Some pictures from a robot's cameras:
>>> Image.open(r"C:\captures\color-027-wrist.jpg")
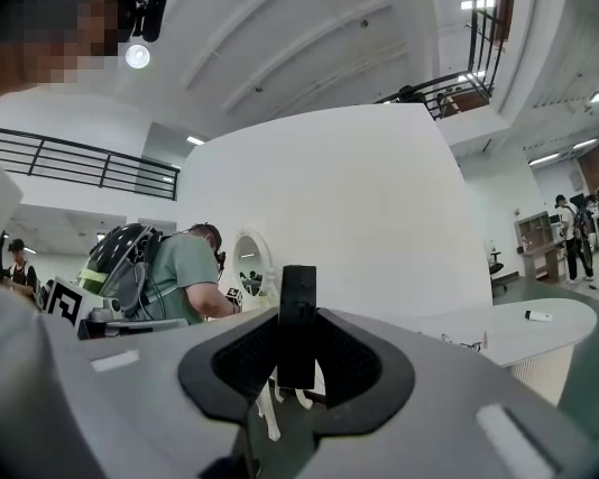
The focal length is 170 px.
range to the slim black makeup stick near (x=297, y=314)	9 cm
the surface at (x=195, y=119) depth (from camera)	375 cm
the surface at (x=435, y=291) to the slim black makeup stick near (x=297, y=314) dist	102 cm
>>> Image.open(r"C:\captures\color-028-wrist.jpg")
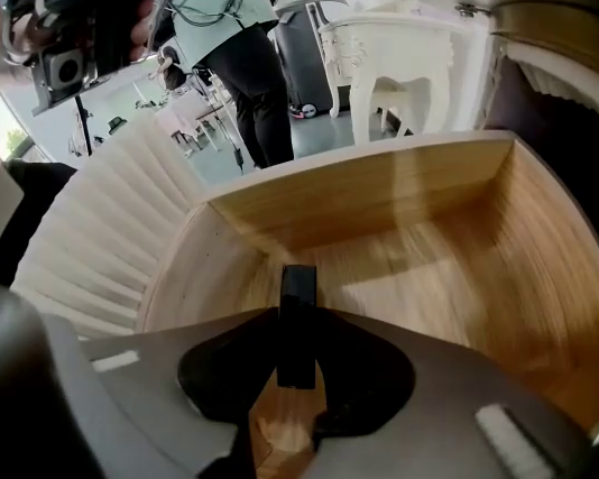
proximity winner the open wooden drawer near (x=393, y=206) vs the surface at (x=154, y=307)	the surface at (x=154, y=307)
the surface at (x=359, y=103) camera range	51 cm
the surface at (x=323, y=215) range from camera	14 cm
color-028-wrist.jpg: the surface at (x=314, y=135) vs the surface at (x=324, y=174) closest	the surface at (x=324, y=174)
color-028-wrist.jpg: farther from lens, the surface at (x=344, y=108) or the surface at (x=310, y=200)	the surface at (x=344, y=108)
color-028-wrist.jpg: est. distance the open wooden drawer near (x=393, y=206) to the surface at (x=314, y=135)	151 cm
